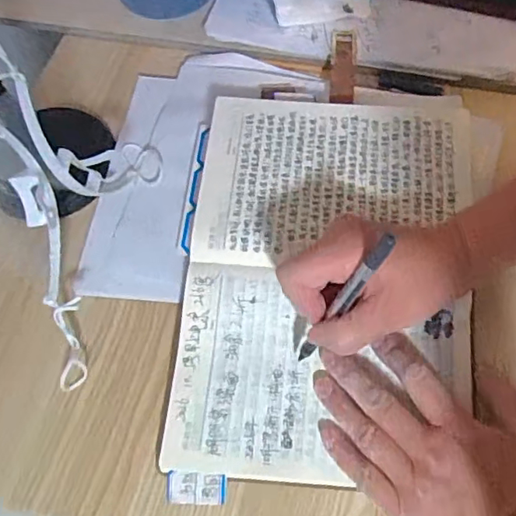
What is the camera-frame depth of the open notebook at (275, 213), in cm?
39.4
